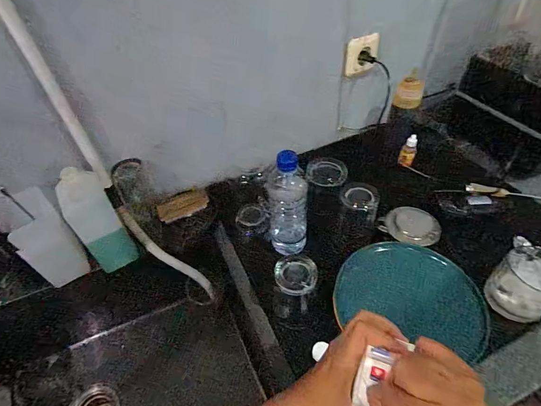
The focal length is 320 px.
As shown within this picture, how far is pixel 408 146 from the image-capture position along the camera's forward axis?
755 mm

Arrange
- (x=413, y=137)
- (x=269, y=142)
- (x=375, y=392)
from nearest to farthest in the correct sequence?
(x=375, y=392), (x=413, y=137), (x=269, y=142)

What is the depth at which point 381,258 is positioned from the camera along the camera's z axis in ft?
1.692

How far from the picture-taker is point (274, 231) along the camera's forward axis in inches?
24.46

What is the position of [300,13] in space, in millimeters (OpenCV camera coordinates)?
(62, -403, 693)

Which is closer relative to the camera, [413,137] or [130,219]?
[130,219]

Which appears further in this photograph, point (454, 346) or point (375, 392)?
point (454, 346)

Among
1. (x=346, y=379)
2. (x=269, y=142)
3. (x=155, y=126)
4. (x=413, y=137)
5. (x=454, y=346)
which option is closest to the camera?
(x=346, y=379)

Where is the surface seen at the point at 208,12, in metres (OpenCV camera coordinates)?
(-0.121, -0.370, 0.625)

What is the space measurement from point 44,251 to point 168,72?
405 millimetres

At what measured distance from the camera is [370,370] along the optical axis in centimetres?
28.9

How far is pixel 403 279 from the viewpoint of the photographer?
50.8 centimetres

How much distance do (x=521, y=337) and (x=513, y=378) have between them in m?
0.063

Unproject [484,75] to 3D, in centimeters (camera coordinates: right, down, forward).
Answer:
(47.6, -28.4, 74.7)

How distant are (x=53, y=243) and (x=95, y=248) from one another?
0.077 meters

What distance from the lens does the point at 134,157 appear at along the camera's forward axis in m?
0.636

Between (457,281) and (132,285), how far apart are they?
0.642m

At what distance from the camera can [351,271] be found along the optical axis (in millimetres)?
523

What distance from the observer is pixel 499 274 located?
524mm

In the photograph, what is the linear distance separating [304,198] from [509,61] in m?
0.558

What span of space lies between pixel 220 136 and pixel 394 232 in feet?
1.449

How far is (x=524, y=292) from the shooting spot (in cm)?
51.3

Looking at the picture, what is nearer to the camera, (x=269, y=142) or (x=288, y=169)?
(x=288, y=169)
